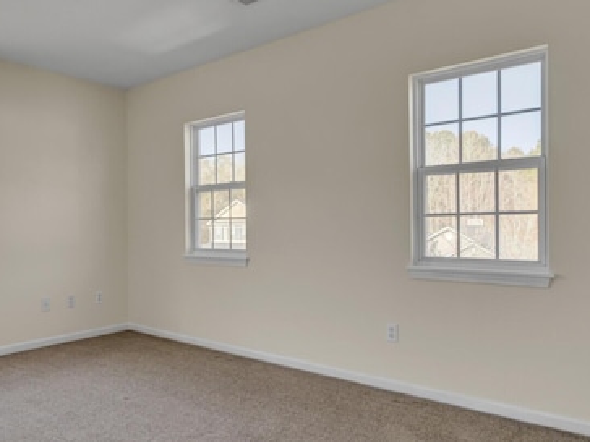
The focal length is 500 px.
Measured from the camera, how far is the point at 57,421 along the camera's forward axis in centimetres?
278

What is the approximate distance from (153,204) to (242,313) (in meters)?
1.59

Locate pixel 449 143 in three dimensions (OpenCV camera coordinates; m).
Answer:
(0.99, -0.51, 3.55)

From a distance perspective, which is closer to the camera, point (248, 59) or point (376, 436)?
point (376, 436)

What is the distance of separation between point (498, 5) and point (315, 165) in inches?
60.3

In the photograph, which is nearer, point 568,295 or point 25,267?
point 568,295

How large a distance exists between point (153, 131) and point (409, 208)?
9.38 feet

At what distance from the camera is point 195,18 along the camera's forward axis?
12.1ft

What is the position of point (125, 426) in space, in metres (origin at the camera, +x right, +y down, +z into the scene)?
(-1.00, 1.22, 2.77)

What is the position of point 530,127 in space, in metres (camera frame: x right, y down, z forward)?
(1.36, -0.55, 3.28)

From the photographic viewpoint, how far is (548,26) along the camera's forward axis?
3.18 metres

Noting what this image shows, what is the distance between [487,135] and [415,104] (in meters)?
0.52

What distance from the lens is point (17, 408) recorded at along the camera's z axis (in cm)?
294

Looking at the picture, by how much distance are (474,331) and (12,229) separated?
3875mm

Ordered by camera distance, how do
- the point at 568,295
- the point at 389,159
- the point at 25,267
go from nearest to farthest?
the point at 568,295 → the point at 389,159 → the point at 25,267

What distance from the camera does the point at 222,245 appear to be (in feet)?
15.4

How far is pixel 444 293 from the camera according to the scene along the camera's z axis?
137 inches

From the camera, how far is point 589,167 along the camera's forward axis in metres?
3.06

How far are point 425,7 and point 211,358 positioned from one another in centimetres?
316

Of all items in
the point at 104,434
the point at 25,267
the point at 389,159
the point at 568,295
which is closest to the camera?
the point at 104,434

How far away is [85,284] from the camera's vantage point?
489 cm

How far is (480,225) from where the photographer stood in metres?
3.43

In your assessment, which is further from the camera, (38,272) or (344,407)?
(38,272)
